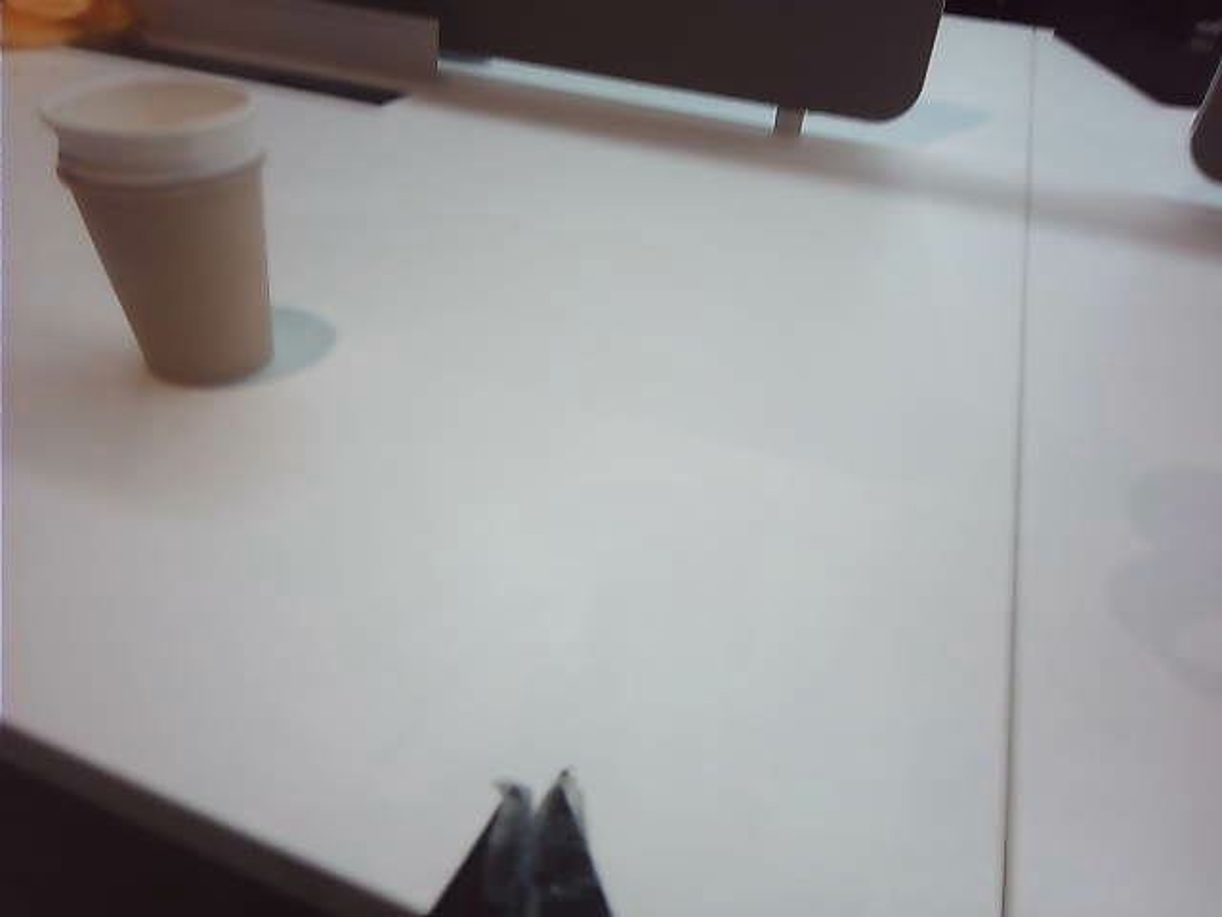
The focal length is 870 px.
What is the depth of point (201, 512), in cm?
31.6
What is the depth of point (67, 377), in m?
0.380
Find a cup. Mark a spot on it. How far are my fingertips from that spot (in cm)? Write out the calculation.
Where the fingertips would meet: pixel (540, 794), depth ≈ 9.6 cm
Cup: pixel (159, 151), depth ≈ 31.3 cm
Forward = object depth - fingertip depth = 31.3 - 9.6 = 21.7 cm
Right of the fingertips ≈ -15.7 cm
Down from the fingertips ≈ -14.6 cm
Distance = √(forward² + right² + down²) = √(21.7² + (-15.7)² + (-14.6)²) = 30.5 cm
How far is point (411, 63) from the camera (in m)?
0.801
